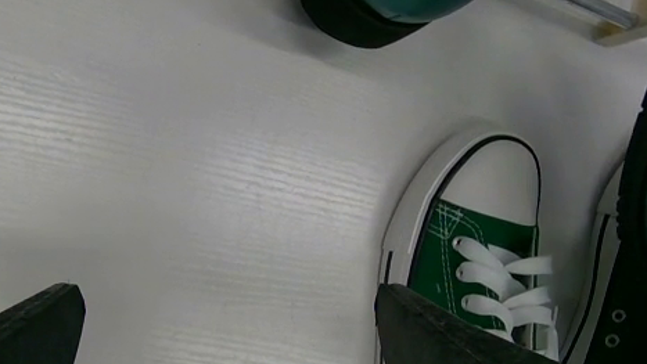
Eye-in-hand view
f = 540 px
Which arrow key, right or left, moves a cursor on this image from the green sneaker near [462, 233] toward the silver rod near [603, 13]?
right
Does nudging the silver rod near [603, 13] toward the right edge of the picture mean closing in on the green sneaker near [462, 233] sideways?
no
